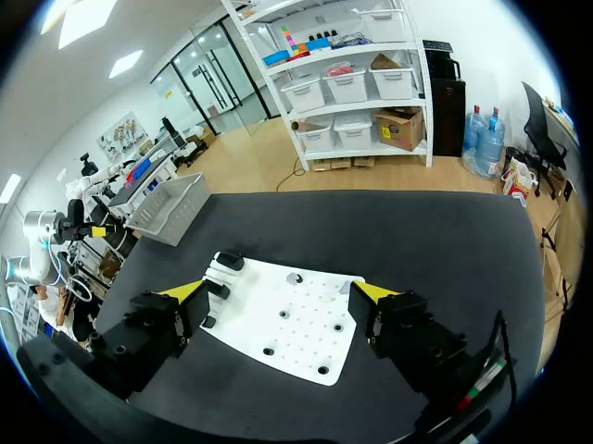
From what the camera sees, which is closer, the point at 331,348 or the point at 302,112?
the point at 331,348

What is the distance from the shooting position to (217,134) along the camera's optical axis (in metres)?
4.18

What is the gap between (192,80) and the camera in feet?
10.59

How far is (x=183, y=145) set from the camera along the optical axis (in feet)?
11.76

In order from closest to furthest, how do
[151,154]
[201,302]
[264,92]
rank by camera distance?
[201,302]
[264,92]
[151,154]

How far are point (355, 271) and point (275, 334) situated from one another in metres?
0.15

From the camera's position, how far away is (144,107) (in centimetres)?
337.1

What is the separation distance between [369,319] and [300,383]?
0.20 m

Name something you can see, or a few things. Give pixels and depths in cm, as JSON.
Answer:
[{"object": "flat white plastic board", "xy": [296, 324], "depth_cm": 24.1}]

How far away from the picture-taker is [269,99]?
10.584 ft

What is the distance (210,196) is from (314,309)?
487 millimetres

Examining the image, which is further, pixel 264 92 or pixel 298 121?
pixel 264 92

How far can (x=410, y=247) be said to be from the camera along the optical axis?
25.1 centimetres

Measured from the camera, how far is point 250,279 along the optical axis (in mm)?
321

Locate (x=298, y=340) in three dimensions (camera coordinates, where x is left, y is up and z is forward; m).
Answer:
(-0.019, -0.168, 0.223)

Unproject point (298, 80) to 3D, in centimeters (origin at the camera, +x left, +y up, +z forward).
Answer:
(-11.4, 110.0, 131.1)

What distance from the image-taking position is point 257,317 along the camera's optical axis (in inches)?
10.55

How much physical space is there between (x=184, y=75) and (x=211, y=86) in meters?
0.86
